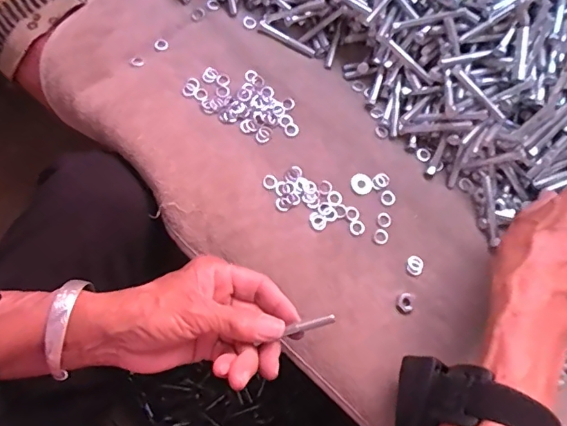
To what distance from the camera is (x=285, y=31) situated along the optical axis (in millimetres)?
438

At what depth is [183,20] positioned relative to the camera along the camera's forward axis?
1.412 feet

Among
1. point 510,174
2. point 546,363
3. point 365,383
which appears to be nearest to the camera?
point 546,363

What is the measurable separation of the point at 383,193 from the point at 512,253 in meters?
0.11

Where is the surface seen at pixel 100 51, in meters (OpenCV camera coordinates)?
(-0.161, -0.142, 0.407)

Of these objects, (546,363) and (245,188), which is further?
(245,188)

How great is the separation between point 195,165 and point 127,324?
0.465 ft

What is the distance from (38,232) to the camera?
369 millimetres

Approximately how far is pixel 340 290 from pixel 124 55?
0.27 m

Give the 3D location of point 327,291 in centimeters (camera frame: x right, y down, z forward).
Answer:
(3.4, 6.1, 37.3)

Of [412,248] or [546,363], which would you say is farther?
[412,248]

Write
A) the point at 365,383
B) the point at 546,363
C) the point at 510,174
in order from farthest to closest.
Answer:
1. the point at 510,174
2. the point at 365,383
3. the point at 546,363

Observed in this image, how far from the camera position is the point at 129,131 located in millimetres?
387

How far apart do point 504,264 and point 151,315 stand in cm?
23.0

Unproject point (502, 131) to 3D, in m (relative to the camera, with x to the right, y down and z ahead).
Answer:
(0.179, -0.067, 0.404)

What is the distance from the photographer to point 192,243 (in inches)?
15.02

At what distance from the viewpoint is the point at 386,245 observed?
394mm

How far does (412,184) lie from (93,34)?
1.007 ft

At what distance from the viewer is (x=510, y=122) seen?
1.334 feet

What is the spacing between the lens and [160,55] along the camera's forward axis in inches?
16.50

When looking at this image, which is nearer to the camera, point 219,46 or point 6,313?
point 6,313

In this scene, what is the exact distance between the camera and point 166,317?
0.971 feet

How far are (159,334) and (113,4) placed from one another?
30.2 centimetres
